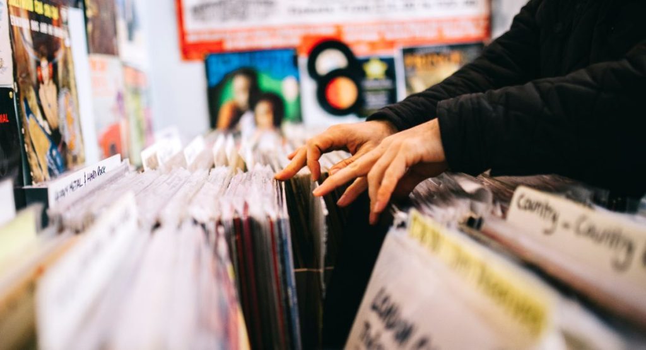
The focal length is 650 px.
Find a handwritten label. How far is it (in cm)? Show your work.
Position in the image: (486, 275)
Edge pixels: (411, 219), (547, 321)
Apparent size = √((547 - 411)² + (321 - 219)²) = 170 px
Real size ≈ 19.7 cm
Depth = focal length · real size / apparent size = 650 · 19.7 / 170 = 75.3 cm
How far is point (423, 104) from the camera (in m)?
1.339
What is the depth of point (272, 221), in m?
0.980
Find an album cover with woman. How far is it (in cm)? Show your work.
Position in the image: (252, 89)
Edge pixels: (209, 94), (298, 84)
Apparent size = √((298 - 209)² + (94 - 84)²) = 90 px
Real size ≈ 37.1 cm
Depth = focal length · real size / apparent size = 650 · 37.1 / 90 = 267.9 cm
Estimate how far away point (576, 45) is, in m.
1.240
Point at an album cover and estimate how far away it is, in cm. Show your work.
Position in the image: (109, 104)
Edge pixels: (104, 55), (114, 154)
Apparent size = √((114 - 104)² + (154 - 55)²) = 100 px
Real size ≈ 29.3 cm
Depth = focal length · real size / apparent size = 650 · 29.3 / 100 = 190.4 cm
